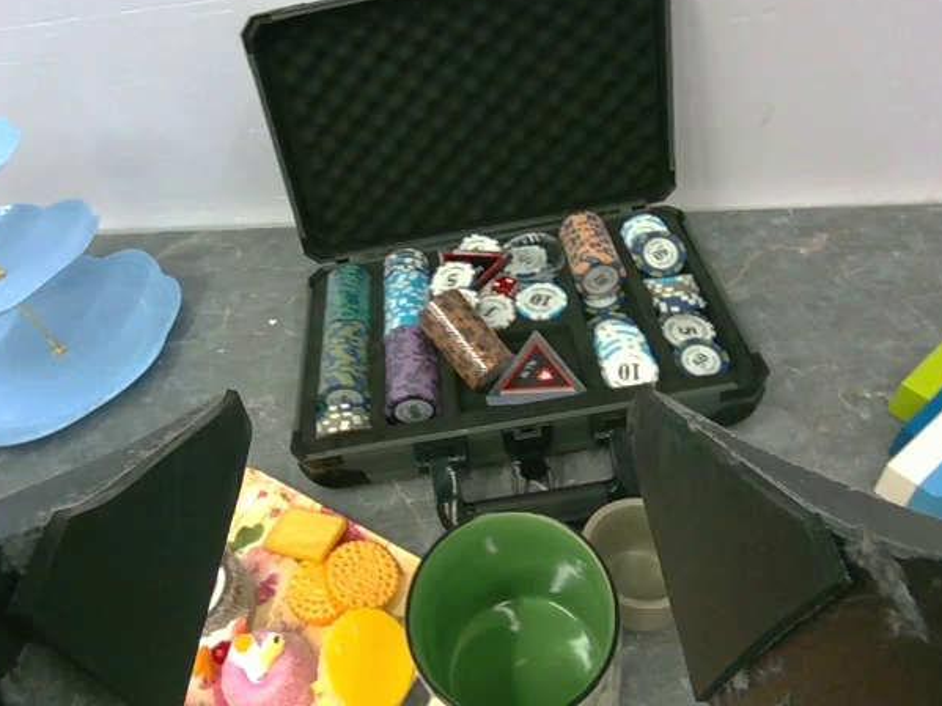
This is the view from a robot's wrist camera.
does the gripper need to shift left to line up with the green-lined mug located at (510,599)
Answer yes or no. no
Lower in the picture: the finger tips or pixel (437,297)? the finger tips
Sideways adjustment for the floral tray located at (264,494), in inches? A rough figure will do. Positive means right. -5
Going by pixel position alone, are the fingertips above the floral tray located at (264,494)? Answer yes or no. yes
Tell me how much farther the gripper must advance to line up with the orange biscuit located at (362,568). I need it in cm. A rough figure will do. 7
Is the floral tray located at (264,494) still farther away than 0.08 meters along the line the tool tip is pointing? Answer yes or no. yes
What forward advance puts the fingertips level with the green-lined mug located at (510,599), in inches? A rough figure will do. 2
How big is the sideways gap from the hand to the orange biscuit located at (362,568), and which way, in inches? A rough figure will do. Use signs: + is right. -2
